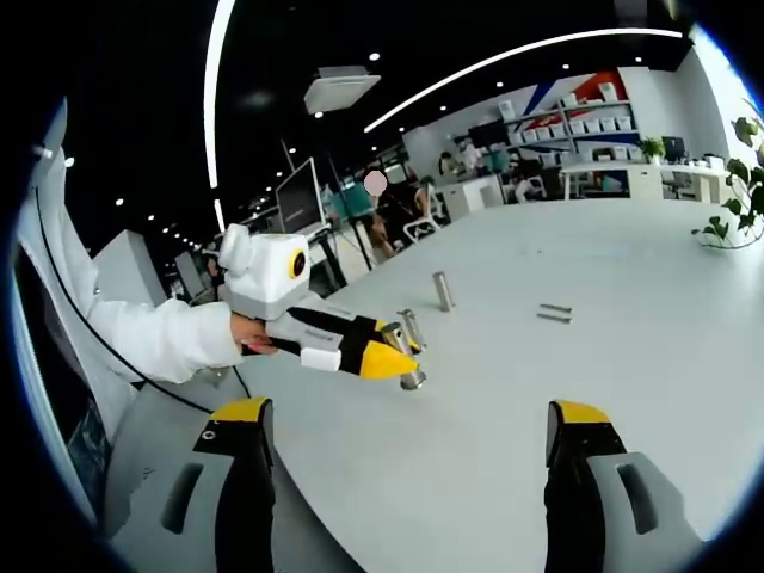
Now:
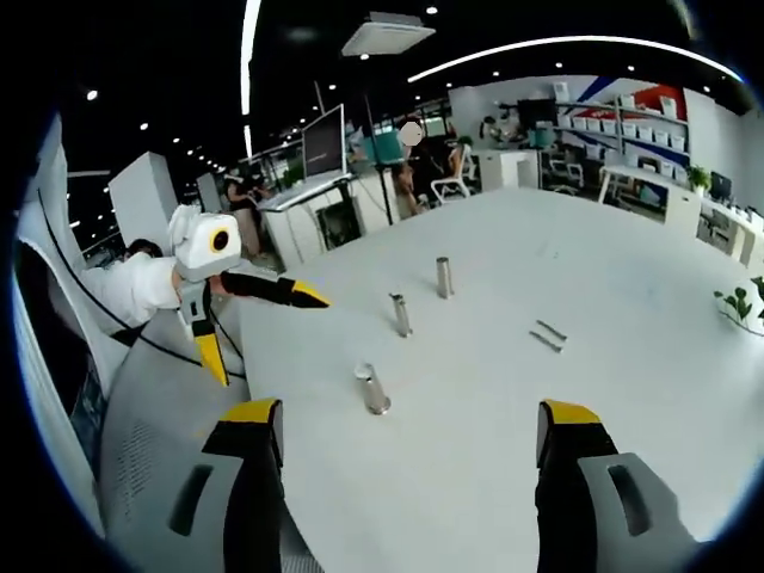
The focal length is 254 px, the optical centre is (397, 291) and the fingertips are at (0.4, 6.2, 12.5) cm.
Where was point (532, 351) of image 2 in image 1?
[541, 329]
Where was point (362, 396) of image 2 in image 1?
[384, 410]
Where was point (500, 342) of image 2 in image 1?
[511, 331]
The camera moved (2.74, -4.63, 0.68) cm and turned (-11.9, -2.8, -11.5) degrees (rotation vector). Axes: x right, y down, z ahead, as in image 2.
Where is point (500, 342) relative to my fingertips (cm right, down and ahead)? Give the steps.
In image 1: (511, 331)
Lens distortion: small
Corrected for the turn = (511, 331) rotated by (11.9, 2.8, 11.5) degrees = (519, 302)
Parallax in y = 302 − 342 = -40 px
Pixels from centre = 302 − 291 = 11 px
Depth = (focal length × move down − pixels from centre × move ahead) ÷ parallax = (254 × (-4.63) − 11 × 0.68) ÷ (-40) = (-1176.02 − 7.48) ÷ (-40) = -1183.5 ÷ (-40) = 29.6 cm
Right of the camera ≈ 12.9 cm
Down from the camera ≈ 6.3 cm
Offset = (right, down, depth) − fingertips = (12.9, 6.3, 29.6) − (0.4, 6.2, 12.5) = (12.5, 0.1, 17.1) cm
Between the fingers? no
